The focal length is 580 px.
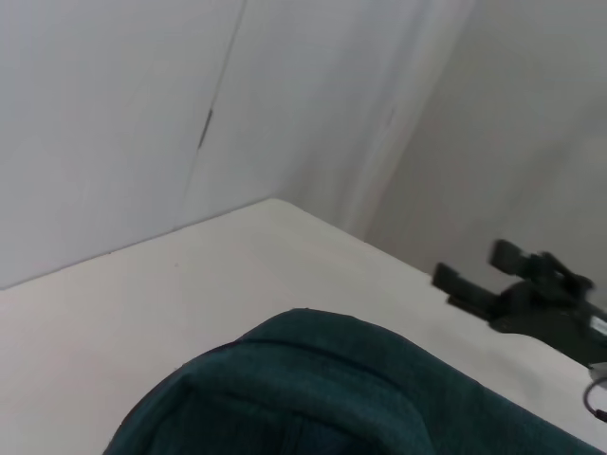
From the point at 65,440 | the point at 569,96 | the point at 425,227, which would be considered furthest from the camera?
the point at 425,227

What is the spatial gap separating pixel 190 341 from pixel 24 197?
0.167m

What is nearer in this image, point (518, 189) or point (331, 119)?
point (331, 119)

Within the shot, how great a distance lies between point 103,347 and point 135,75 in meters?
0.209

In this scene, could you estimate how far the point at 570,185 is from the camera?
1.433 m

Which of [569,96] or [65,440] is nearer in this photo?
[65,440]

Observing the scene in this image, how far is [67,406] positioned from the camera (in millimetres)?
368

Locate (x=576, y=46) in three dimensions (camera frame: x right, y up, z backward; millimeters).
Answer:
(653, 430, -1366)

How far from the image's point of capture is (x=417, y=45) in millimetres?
1136

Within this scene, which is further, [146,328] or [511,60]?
[511,60]

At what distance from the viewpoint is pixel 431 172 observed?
5.117ft

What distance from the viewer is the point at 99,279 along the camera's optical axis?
0.506m

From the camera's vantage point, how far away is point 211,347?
0.478m

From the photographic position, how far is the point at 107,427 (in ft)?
1.194

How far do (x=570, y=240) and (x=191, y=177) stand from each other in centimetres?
116.8

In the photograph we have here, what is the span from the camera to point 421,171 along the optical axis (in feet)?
5.150

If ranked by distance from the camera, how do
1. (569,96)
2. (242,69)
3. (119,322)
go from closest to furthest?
(119,322)
(242,69)
(569,96)

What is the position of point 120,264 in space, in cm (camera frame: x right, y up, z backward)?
(-16.4, -3.2, -54.1)

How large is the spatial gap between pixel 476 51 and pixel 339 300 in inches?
40.97

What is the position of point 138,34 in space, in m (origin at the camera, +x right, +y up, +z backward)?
(-0.118, 0.146, -0.434)

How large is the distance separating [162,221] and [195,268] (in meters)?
0.064

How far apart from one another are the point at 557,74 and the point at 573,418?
1.025m

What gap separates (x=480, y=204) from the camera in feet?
5.007
